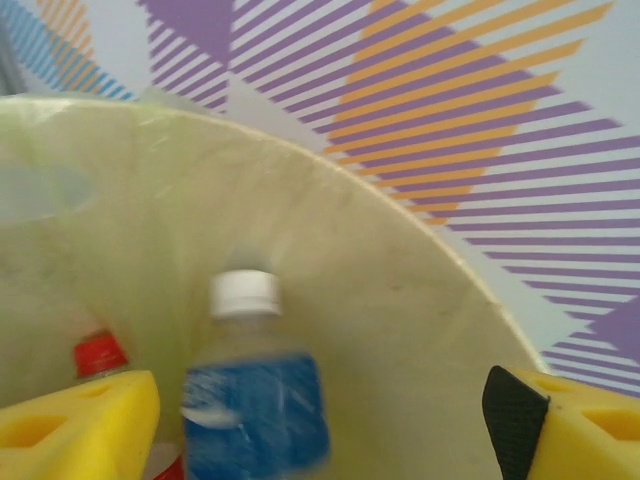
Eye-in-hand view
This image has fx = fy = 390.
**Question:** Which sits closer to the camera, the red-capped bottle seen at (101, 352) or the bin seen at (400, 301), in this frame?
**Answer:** The bin, by the look of it.

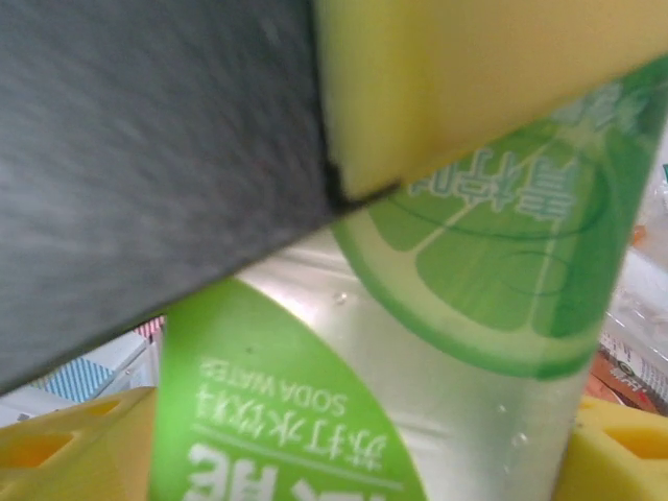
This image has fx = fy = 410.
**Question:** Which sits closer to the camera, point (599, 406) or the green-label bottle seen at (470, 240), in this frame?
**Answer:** The green-label bottle seen at (470, 240), by the look of it.

